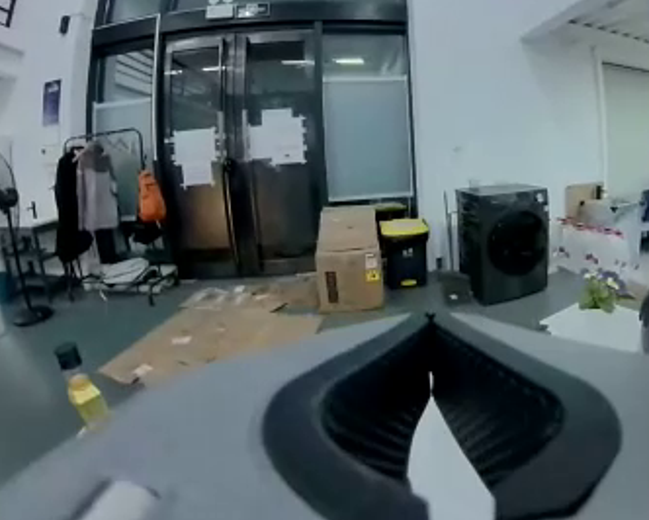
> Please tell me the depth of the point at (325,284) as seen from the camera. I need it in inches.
88.0 inches
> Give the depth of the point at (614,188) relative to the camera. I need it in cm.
231.3 centimeters
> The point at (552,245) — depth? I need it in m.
2.219 meters
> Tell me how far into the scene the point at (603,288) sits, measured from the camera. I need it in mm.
425 millimeters
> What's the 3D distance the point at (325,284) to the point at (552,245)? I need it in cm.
207.3 centimeters
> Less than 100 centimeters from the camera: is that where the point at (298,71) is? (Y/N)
N
